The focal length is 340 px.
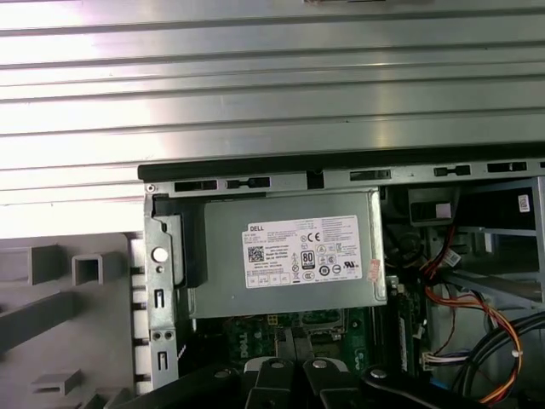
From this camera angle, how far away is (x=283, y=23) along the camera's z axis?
391 millimetres

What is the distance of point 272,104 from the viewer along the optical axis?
1.271 ft

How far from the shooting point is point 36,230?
376mm

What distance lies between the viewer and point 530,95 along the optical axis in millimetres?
394

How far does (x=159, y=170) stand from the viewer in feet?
0.69

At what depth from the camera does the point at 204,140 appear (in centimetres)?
38.4

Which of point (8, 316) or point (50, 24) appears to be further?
point (50, 24)

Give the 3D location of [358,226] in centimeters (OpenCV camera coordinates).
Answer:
(5.7, 1.2, 22.5)

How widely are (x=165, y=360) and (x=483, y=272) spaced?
1.123 feet

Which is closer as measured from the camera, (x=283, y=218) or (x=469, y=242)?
(x=283, y=218)

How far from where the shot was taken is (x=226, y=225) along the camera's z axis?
22.2 cm

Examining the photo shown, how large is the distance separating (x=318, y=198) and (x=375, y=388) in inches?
5.54

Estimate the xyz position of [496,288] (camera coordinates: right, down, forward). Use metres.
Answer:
(0.185, 0.066, 0.275)

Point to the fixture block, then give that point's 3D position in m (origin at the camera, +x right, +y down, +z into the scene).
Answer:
(60, 324), at (-0.235, 0.127, 0.367)

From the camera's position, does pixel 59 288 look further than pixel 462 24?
No

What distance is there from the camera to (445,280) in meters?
0.34

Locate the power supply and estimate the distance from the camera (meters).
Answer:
(289, 256), 0.223 meters

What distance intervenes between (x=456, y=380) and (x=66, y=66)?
20.74 inches

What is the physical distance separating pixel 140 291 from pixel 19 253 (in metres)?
0.14
